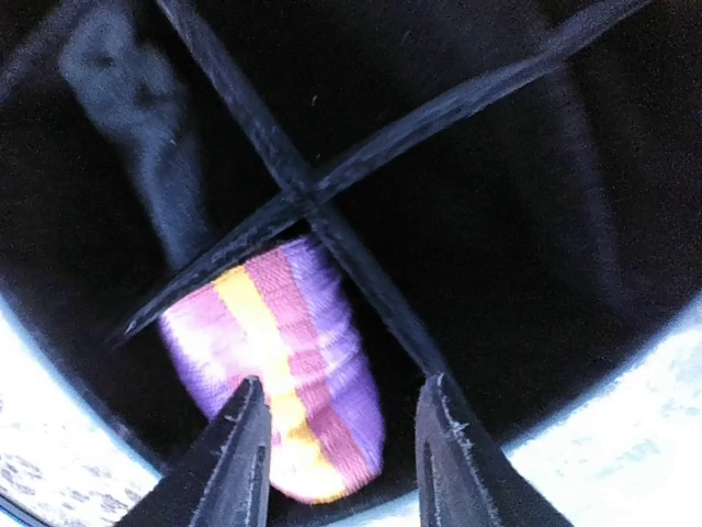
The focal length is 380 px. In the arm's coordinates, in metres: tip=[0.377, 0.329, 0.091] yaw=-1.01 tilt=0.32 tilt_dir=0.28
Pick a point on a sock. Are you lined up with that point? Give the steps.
Sock: pixel (271, 321)
Spot straight below the gripper: (335, 333)
Gap right in the picture ≈ -0.019 m
Gap up in the picture ≈ 0.006 m
Picture right, in the arm's axes = (cos(yaw), sin(yaw)) = (cos(-1.01), sin(-1.01)) = (0.532, -0.847)
Picture up, in the arm's axes = (-sin(yaw), cos(yaw)) = (0.847, 0.532)
Move = gap right × picture right + gap up × picture up = -0.019 × (0.532, -0.847) + 0.006 × (0.847, 0.532) = (-0.005, 0.019) m
New position = tip + move = (0.377, 0.329) + (-0.005, 0.019) = (0.372, 0.348) m
Distance to move = √((-0.005)² + 0.019²) = 0.01965 m
Lined up (within 0.02 m)? 0.01965 < 0.02, so yes
